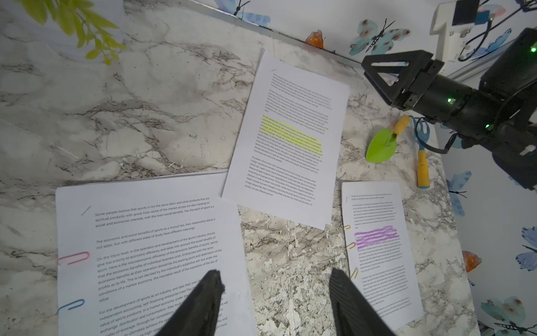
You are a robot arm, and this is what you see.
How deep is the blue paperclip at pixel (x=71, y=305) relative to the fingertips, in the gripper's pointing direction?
0.064 m or so.
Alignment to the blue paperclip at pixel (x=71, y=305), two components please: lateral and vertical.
0.227 m left and 0.134 m down, then it's aligned.
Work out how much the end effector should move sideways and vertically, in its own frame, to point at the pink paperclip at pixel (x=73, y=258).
The in-plane displacement from the gripper axis to the pink paperclip at pixel (x=73, y=258) amounts to 0.233 m left and 0.096 m down.
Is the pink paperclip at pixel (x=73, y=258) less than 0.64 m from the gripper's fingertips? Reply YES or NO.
YES
